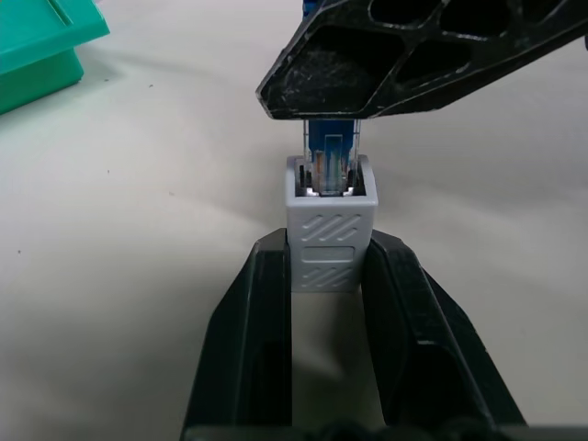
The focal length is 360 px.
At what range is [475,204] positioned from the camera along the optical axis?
4.63 inches

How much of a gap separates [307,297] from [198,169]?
67mm

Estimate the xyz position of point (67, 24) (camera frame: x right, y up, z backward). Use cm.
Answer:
(-9.2, 8.0, -14.6)

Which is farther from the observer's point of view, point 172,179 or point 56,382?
point 172,179

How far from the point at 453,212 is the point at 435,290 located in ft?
0.176

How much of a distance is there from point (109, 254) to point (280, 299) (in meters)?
0.068

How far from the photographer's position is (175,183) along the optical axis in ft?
0.425

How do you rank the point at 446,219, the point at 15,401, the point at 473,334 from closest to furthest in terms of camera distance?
the point at 473,334 → the point at 15,401 → the point at 446,219

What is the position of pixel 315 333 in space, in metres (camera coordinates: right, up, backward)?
(0.006, -0.028, -0.089)

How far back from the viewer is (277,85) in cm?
6.5

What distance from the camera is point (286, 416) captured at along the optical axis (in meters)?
0.062

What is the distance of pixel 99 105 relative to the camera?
0.165 m

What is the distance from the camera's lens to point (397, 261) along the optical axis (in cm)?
7.6

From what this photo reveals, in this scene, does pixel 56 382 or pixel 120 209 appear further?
pixel 120 209

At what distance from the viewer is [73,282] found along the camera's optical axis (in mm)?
103

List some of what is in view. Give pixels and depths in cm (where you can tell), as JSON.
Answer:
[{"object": "clear plug", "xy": [328, 166]}, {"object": "white coupler", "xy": [330, 226], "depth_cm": 8.2}]

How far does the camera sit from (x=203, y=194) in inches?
4.93

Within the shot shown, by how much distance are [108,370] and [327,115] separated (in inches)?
3.07
